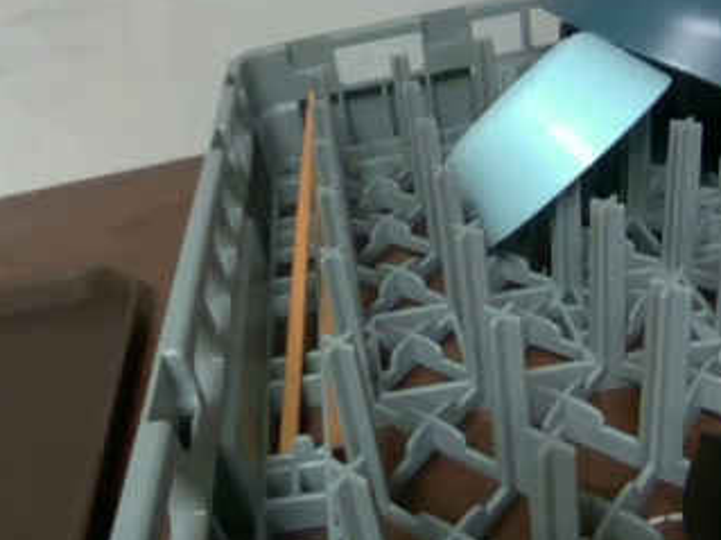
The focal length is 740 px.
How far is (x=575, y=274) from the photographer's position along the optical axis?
349mm

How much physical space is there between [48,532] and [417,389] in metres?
0.165

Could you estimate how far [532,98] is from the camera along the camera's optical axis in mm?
324

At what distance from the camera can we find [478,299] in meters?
0.299

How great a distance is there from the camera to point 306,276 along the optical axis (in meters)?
0.369

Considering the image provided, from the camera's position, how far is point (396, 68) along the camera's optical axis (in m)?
0.488

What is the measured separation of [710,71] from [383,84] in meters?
0.235

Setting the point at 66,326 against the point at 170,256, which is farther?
the point at 170,256

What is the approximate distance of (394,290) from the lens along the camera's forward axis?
1.264 feet

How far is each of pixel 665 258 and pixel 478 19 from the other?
0.761 feet

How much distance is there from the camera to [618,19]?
1.143ft

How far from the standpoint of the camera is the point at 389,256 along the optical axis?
0.428 metres

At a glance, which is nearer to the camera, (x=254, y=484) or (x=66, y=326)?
(x=254, y=484)

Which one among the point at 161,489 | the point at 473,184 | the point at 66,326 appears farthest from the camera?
the point at 66,326

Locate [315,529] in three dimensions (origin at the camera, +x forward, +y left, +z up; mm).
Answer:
(280, 17, -97)

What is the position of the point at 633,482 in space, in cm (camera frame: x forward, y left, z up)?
(26.5, -9.5, -7.4)

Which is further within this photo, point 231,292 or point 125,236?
point 125,236

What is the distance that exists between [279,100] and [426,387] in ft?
0.886

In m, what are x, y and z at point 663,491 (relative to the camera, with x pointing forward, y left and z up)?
(0.267, -0.105, -0.077)

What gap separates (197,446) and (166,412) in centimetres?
2.1

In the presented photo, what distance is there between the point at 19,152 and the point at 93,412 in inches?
12.79

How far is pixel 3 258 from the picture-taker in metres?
0.511

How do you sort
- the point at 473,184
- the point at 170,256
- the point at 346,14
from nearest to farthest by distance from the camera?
1. the point at 473,184
2. the point at 170,256
3. the point at 346,14
